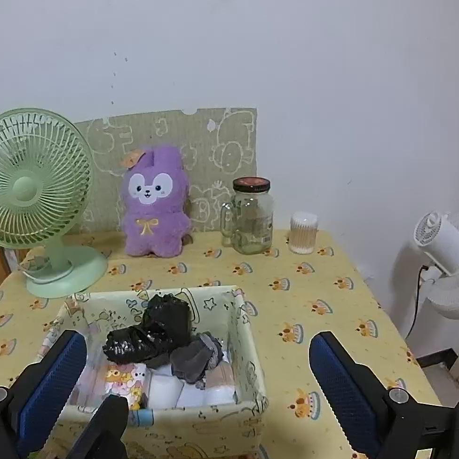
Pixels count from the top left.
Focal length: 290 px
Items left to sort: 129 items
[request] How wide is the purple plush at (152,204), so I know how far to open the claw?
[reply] 12.6cm
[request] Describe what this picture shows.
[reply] A table with a yellow patterned cover holds a green fan, a purple plush toy, a glass jar with a dark lid, a small white container and a fabric basket of odds and ends, with black gripper fingers at the bottom edge.
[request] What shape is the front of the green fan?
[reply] Round
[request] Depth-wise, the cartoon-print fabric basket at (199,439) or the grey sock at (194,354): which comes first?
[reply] The cartoon-print fabric basket
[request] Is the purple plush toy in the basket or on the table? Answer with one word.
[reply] Table
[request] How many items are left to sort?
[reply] 129 items
